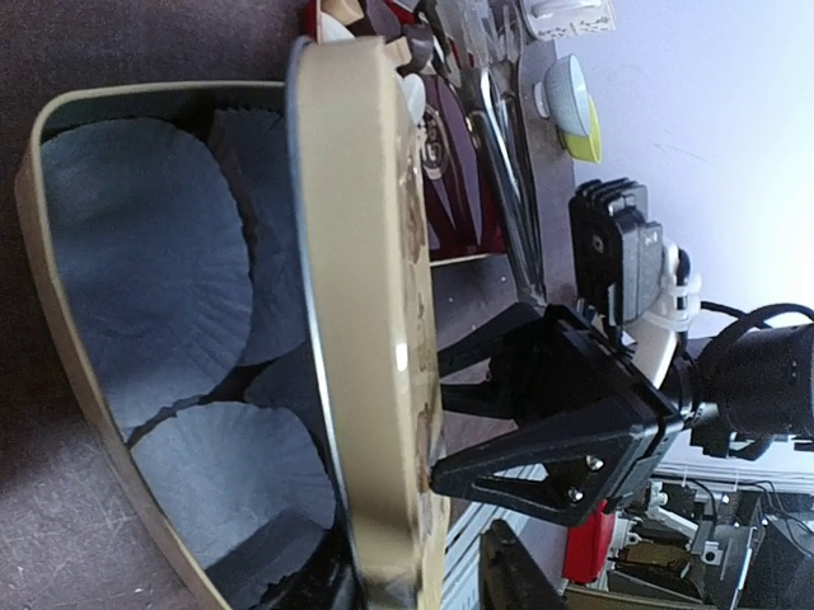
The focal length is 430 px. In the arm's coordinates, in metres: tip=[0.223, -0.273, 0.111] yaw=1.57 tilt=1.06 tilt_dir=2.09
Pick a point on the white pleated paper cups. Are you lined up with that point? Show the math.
White pleated paper cups: pixel (140, 266)
Where the gripper would land, going straight down: (208, 457)
Error right in the picture ~ -0.028 m
Error up in the picture ~ 0.071 m
Picture right, in the arm's axes = (cos(yaw), sin(yaw)) = (cos(1.57), sin(1.57)) = (0.001, 1.000)
Picture up, in the arm's axes = (-sin(yaw), cos(yaw)) = (-1.000, 0.001)
Move = error right * picture right + error up * picture up = -0.028 * (0.001, 1.000) + 0.071 * (-1.000, 0.001) = (-0.071, -0.028) m
Goal = tip + move = (0.223, -0.273) + (-0.071, -0.028) = (0.152, -0.301) m
Length of the move = sqrt((-0.071)**2 + (-0.028)**2) = 0.076 m
Lined up (within 0.02 m)? 0.076 >= 0.02, so no
